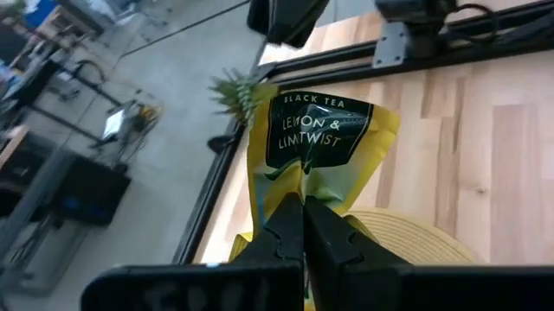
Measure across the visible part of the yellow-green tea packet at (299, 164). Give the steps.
Actual size ≈ 4.8 cm
Edges: (248, 164), (378, 164)
Apparent size = 378 - 248 = 130 px
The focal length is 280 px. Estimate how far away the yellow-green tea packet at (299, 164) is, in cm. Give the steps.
Depth = focal length · actual size / apparent size = 280 · 4.8 / 130 = 10.3 cm
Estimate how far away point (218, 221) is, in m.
0.539
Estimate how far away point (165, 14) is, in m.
4.657
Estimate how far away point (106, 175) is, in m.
2.468
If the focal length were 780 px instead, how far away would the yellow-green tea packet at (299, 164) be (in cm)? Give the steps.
Depth = focal length · actual size / apparent size = 780 · 4.8 / 130 = 28.8 cm
